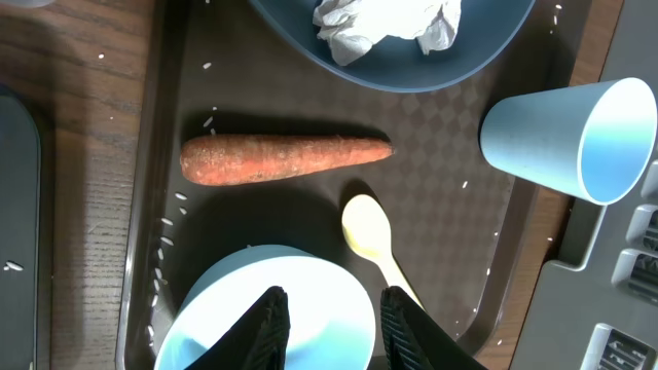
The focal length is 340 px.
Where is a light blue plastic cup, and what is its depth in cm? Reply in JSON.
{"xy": [568, 137], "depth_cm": 18.9}
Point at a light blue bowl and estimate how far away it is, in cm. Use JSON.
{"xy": [394, 70], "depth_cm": 18.9}
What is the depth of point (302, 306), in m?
0.22
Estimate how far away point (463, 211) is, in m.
0.27
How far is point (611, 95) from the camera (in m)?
0.21
